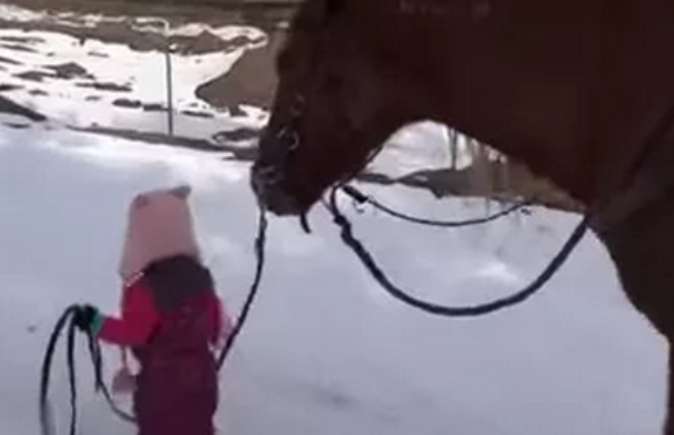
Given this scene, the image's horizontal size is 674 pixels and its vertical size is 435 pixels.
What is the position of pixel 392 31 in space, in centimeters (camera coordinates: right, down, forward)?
(13, -42, 345)

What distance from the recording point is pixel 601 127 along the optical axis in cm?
324

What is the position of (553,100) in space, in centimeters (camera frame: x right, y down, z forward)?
(47, -25, 331)

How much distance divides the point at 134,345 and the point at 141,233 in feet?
1.00

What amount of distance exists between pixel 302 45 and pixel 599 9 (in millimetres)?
702

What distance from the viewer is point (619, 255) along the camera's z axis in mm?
3207

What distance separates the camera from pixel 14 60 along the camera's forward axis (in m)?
15.8

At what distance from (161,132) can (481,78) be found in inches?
266

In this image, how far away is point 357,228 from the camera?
6.24 metres

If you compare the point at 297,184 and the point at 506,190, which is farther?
the point at 506,190

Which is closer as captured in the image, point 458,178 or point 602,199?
point 602,199

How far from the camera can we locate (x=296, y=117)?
11.9 ft

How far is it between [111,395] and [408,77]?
1.73 metres

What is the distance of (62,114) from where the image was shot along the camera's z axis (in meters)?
10.8

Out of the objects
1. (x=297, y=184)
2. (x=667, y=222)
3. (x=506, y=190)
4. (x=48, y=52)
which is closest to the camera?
(x=667, y=222)

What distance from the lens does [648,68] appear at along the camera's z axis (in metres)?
3.13

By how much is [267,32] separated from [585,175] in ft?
48.8

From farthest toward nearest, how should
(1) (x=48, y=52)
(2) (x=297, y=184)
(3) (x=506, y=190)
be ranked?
(1) (x=48, y=52), (3) (x=506, y=190), (2) (x=297, y=184)

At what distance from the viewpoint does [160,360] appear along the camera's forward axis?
4.14 meters

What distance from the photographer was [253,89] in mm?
12954

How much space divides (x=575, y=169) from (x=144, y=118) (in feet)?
26.7

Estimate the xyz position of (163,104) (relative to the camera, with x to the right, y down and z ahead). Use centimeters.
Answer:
(-137, -89, 1217)
